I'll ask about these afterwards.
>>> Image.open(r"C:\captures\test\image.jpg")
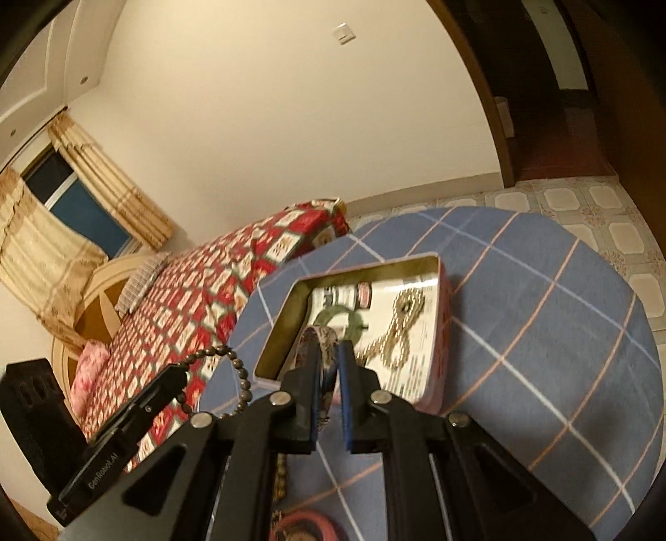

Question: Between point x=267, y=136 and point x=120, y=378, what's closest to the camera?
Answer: Point x=120, y=378, by the look of it.

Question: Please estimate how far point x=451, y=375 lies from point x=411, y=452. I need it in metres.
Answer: Estimated: 0.170 metres.

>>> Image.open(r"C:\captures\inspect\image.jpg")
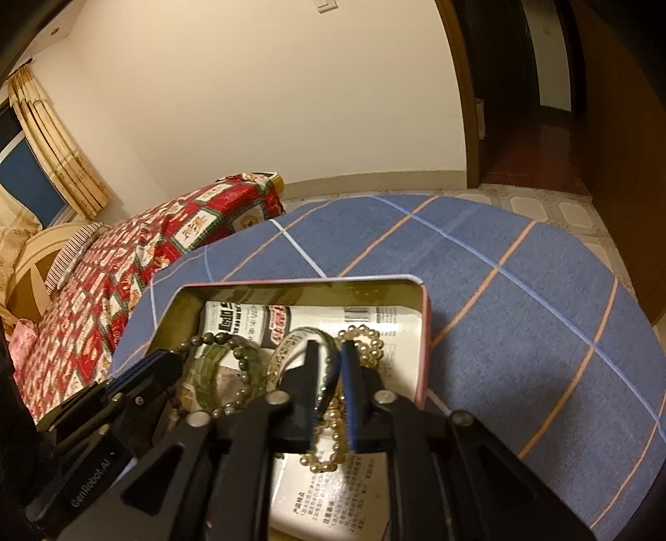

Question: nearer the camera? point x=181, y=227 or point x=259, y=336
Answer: Going with point x=259, y=336.

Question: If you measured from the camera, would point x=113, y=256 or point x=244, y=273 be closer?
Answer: That's point x=244, y=273.

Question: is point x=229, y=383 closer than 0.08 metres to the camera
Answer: no

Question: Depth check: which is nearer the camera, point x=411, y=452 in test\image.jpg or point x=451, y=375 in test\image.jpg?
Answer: The closer one is point x=411, y=452 in test\image.jpg.

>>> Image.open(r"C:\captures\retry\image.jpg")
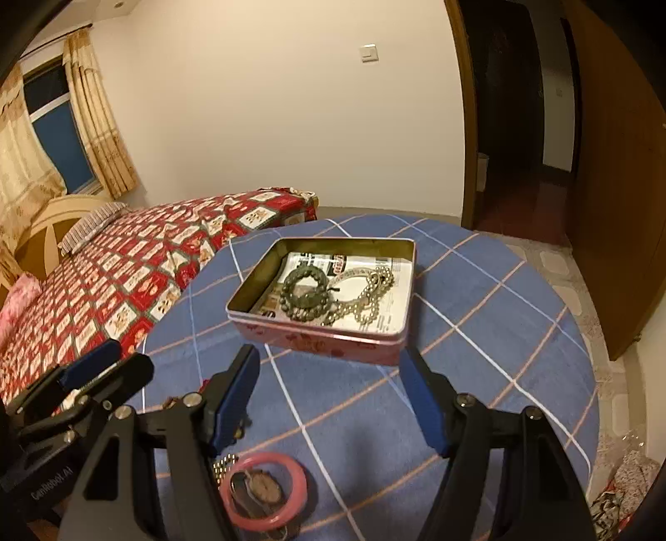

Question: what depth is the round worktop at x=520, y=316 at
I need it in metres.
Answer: 0.220 metres, roughly.

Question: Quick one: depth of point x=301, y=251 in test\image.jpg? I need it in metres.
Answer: Roughly 0.552 metres.

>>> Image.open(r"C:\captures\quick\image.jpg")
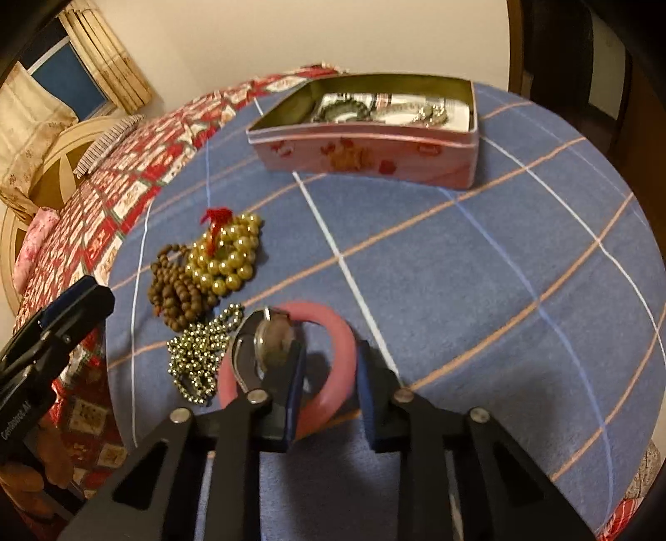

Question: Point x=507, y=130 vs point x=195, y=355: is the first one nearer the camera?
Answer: no

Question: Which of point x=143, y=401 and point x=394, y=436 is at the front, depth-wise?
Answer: Point x=394, y=436 sits closer.

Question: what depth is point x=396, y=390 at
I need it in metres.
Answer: It's 0.080 metres away.

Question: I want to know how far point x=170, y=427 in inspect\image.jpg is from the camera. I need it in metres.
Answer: Estimated at 0.159 metres.

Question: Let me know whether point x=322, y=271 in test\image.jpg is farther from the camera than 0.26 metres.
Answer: yes

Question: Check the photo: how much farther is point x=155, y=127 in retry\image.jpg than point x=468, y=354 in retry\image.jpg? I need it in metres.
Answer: Estimated 1.384 metres.

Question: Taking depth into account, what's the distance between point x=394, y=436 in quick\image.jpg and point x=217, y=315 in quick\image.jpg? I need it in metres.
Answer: ~0.141 metres

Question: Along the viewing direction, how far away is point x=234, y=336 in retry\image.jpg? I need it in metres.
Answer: Depth: 0.302 metres.

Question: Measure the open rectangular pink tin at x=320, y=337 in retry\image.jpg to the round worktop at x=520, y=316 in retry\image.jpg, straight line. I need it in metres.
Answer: Just about 0.222 metres.

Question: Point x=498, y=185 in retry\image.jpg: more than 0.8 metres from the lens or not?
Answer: yes

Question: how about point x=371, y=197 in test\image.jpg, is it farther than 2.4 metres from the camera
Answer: no

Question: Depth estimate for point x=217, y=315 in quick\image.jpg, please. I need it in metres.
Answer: The depth is 0.165 metres.

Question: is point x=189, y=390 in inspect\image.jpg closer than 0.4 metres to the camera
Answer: yes

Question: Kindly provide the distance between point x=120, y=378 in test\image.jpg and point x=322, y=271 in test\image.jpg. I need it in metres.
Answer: 1.073 metres or so.

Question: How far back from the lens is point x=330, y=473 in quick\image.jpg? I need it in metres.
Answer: 0.095 metres.

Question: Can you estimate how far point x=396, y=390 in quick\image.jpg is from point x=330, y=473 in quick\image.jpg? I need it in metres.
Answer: About 0.059 metres, straight-line.

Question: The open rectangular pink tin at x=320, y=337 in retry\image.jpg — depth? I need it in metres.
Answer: I'd say 0.235 metres.

